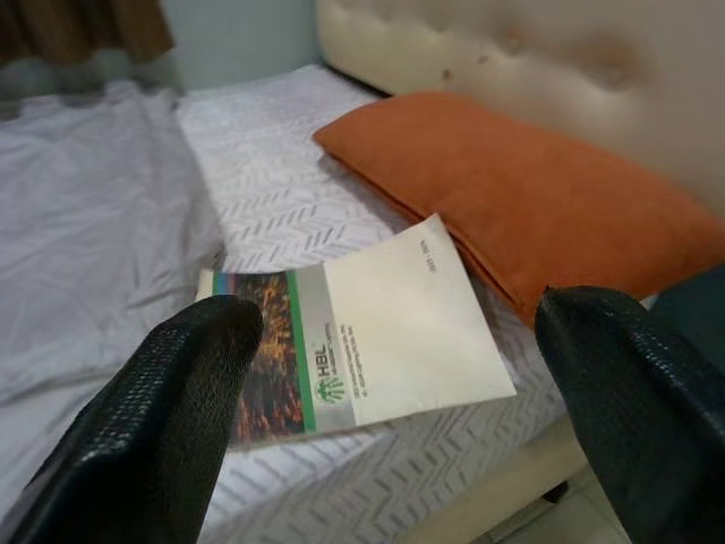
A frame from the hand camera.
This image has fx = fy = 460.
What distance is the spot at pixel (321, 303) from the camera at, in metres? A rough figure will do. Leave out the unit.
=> 0.48
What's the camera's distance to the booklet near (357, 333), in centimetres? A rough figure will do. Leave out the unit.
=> 45
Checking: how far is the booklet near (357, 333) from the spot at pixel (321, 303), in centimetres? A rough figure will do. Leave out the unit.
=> 6
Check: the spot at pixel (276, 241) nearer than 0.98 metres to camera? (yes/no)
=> Yes.
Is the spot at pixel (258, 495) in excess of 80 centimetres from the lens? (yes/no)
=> No.
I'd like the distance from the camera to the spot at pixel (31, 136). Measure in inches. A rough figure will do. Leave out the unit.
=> 32
